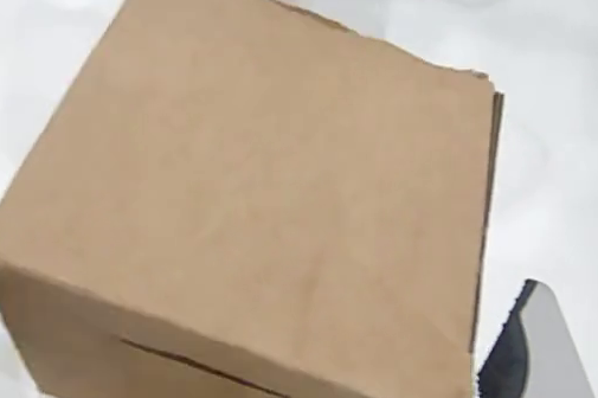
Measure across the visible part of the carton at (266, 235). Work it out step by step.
Physical size ≈ 7.8 cm
Edge pixels: (32, 147), (476, 314)
Size in the image = √((476 - 32)² + (314 - 147)²) = 474 px
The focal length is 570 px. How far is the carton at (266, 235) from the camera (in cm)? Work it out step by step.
Distance = focal length × physical size / size in the image = 570 × 7.8 / 474 = 9.4 cm
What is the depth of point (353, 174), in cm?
10.0
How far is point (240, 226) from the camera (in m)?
0.091
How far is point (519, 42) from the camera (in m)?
0.262
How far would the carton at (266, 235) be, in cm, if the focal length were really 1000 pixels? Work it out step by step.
Distance = focal length × physical size / size in the image = 1000 × 7.8 / 474 = 16.5 cm
